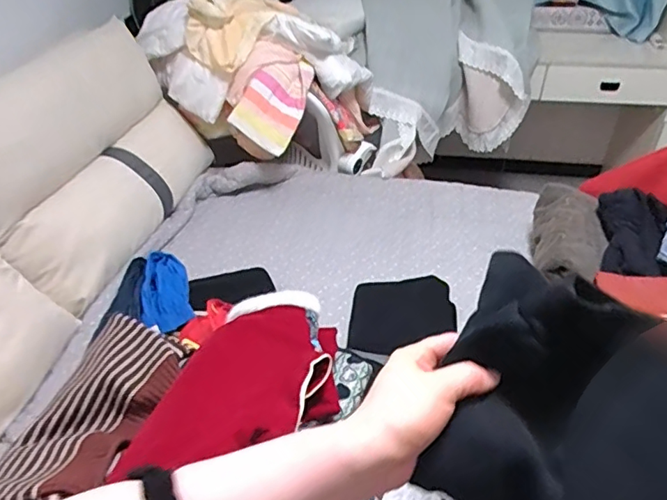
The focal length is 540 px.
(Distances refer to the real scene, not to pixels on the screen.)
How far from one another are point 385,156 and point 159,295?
103.6cm

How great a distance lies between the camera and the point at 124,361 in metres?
0.880

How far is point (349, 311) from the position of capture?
58.35 inches

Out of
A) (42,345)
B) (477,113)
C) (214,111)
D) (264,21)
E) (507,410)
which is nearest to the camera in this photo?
(507,410)

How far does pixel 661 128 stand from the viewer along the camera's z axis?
7.491 feet

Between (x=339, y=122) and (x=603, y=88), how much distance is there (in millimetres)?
1136

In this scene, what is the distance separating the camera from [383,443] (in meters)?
0.346

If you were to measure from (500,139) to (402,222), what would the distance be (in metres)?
0.697

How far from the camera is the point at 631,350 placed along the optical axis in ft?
1.439

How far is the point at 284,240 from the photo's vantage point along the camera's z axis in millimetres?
1714

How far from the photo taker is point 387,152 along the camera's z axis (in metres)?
2.021

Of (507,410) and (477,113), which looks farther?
(477,113)

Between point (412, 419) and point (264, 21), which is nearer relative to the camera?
point (412, 419)

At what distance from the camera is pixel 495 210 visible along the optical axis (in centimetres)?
182.7

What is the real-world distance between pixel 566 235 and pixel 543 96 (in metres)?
1.070

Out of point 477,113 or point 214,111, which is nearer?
point 214,111

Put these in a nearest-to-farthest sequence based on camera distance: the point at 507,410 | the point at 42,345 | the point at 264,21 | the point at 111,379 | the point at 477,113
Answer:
the point at 507,410
the point at 111,379
the point at 42,345
the point at 264,21
the point at 477,113

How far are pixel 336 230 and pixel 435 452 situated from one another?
141.2cm

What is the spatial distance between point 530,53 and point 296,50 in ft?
2.929

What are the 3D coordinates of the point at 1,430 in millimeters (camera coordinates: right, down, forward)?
(-699, 380, 1141)

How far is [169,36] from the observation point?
1.944 meters

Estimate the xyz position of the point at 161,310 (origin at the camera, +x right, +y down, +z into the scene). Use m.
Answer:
(-0.422, 0.149, 1.328)

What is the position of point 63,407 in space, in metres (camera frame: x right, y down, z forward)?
(-0.420, 0.245, 0.841)
